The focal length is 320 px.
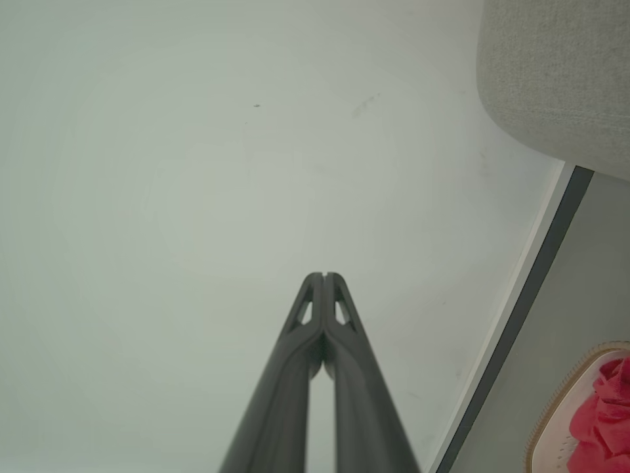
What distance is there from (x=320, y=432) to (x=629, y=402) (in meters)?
0.646

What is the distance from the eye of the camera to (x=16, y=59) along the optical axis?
47.4cm

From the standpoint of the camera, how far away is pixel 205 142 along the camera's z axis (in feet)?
1.747

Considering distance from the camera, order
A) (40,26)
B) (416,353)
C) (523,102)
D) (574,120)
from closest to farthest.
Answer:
(574,120), (523,102), (40,26), (416,353)

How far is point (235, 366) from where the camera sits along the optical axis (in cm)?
70.7

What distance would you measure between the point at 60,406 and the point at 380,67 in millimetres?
1013

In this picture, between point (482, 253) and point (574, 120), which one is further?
point (482, 253)

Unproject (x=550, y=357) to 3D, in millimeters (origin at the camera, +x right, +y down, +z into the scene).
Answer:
(469, 240, 586)

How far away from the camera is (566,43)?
0.718 feet

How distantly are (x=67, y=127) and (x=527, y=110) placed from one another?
0.631 meters

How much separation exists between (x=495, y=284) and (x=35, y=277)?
912 mm

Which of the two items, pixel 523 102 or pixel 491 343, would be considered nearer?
pixel 523 102

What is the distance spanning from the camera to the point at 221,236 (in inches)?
23.29

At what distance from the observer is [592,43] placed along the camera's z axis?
0.196 meters

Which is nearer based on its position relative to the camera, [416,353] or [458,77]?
[458,77]

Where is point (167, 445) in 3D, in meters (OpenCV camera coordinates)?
(-0.397, 0.554, 0.803)

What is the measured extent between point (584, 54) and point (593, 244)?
0.475 metres

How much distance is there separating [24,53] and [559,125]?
685 millimetres

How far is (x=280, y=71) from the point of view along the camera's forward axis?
0.497 metres

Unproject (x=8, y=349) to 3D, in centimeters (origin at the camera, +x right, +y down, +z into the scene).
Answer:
(-66.6, 24.3, 66.5)

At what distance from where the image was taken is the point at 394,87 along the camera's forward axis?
19.94 inches

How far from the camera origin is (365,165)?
54.9cm

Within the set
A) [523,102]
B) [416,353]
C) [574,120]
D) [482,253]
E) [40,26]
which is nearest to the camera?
[574,120]
